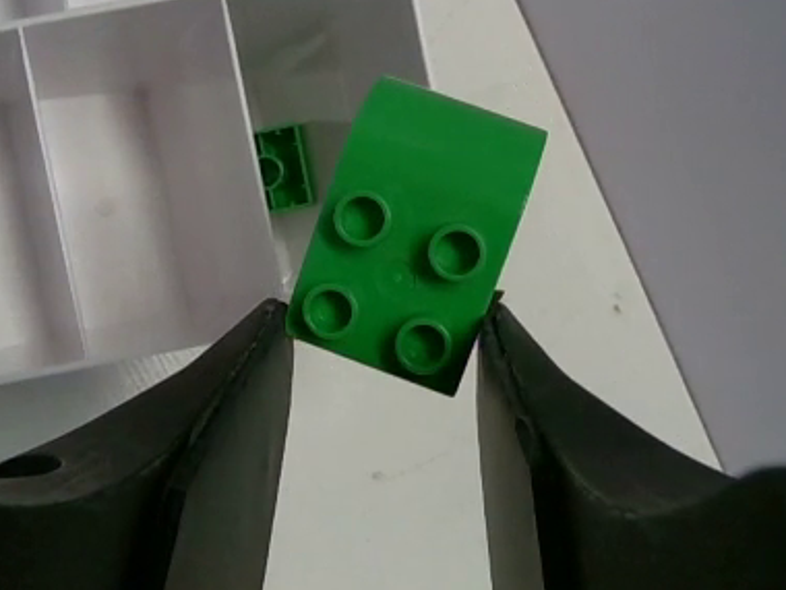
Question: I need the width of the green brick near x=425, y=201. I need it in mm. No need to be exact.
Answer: about 31 mm

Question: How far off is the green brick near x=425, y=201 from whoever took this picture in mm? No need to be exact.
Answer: about 133 mm

